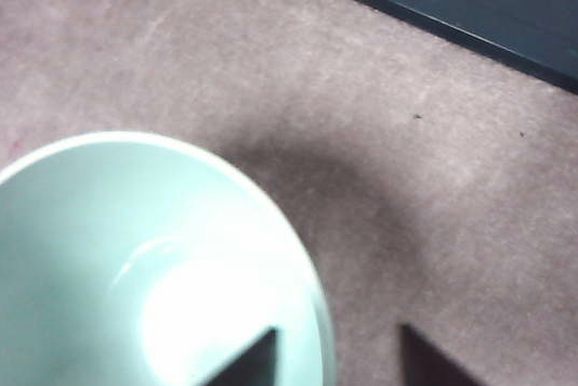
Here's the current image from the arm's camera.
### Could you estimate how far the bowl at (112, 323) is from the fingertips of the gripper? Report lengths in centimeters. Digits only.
9.7

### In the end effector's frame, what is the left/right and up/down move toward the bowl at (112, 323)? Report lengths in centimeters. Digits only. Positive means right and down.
-8.1, 2.4

